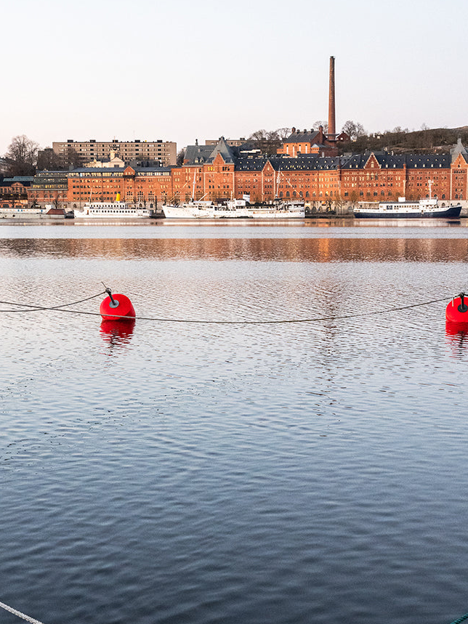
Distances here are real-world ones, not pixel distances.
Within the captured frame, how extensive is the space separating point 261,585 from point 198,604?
3.15 feet

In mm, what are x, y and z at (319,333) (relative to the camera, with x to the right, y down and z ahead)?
(3367, 862, 34345)

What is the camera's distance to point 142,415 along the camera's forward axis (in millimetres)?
20522

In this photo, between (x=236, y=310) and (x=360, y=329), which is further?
(x=236, y=310)

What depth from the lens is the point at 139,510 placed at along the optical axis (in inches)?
544

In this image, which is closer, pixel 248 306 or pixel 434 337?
pixel 434 337

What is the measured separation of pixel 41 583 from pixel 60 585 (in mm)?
258

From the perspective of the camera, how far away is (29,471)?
16.2 meters

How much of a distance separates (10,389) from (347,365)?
398 inches

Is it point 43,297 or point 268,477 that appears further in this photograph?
point 43,297

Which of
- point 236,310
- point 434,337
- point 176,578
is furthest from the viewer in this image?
point 236,310

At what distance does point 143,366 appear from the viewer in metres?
27.2

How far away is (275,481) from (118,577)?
4.69 metres

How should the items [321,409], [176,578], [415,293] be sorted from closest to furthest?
[176,578]
[321,409]
[415,293]

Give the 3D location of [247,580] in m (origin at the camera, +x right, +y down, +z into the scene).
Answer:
(0.17, 3.47, 11.04)

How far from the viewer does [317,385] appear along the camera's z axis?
941 inches

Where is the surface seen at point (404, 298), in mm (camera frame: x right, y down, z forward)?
(9356, -761, 47699)

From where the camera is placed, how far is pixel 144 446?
17.7 meters

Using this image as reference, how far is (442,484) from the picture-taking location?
48.9ft

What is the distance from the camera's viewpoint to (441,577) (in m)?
10.9

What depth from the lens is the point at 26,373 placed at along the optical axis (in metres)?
26.2

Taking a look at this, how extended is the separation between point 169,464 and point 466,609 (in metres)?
7.57

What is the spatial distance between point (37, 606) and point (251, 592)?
2.58m
